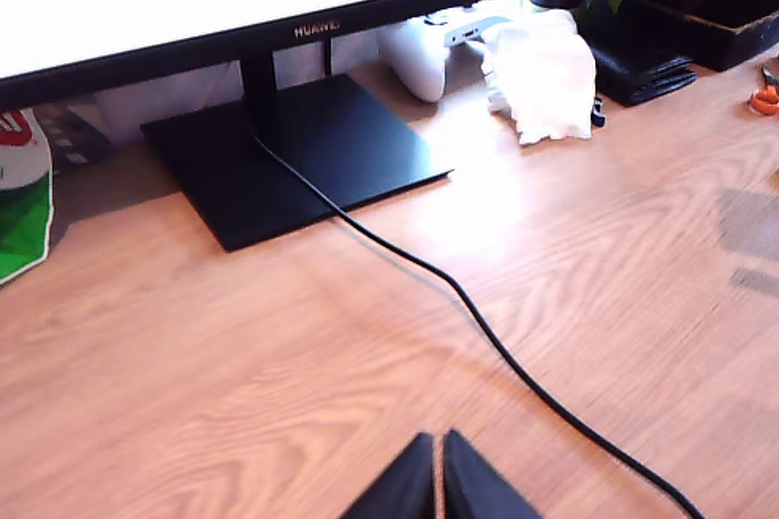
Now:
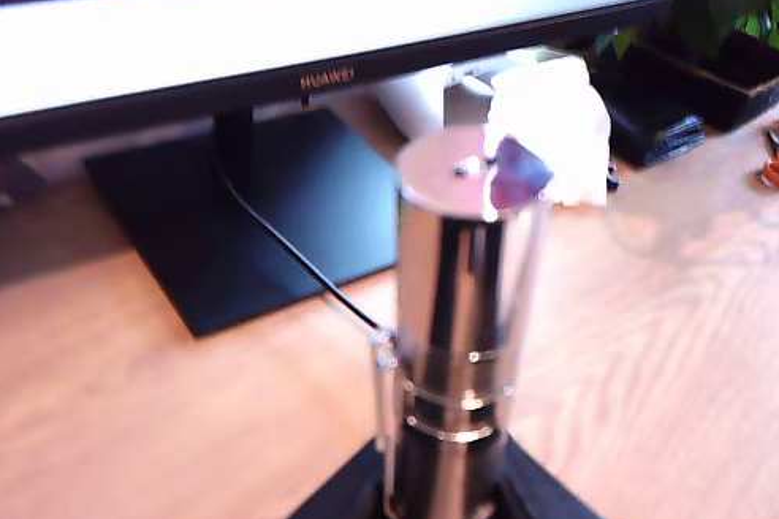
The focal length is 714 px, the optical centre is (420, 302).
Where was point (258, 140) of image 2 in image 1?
[285, 101]
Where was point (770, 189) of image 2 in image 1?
[755, 115]
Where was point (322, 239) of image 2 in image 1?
[335, 176]
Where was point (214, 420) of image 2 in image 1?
[238, 307]
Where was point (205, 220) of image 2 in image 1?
[237, 165]
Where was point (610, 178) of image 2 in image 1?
[595, 113]
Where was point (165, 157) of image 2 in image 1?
[206, 120]
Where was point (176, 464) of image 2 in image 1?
[207, 336]
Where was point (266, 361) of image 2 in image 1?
[282, 266]
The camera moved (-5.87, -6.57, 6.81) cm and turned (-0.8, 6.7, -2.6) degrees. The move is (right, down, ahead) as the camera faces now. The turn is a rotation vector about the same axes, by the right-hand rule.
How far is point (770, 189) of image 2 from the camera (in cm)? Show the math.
In image 1: (755, 115)
Lens distortion: small
Corrected for the turn = (755, 115) rotated by (0.8, -6.7, 2.6) degrees = (667, 126)
Parallax in x = 667 − 770 = -103 px
Pixels from centre = 667 − 420 = 247 px
Depth = (focal length × move right − pixels from centre × move ahead) / parallax = (714 × (-5.87) − 247 × 6.81) / (-103) = (-4191.18 − 1682.07) / (-103) = -5873.25 / (-103) = 57.0 cm
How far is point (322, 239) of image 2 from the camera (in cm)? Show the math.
In image 1: (335, 176)
Lens distortion: small
Corrected for the turn = (335, 176) rotated by (0.8, -6.7, 2.6) degrees = (255, 157)
Parallax in y = 157 − 239 = -82 px
Pixels from centre = 157 − 302 = -145 px
Depth = (focal length × move down − pixels from centre × move ahead) / parallax = (714 × (-6.57) − (-145) × 6.81) / (-82) = (-4690.98 − (-987.45)) / (-82) = -3703.53 / (-82) = 45.2 cm
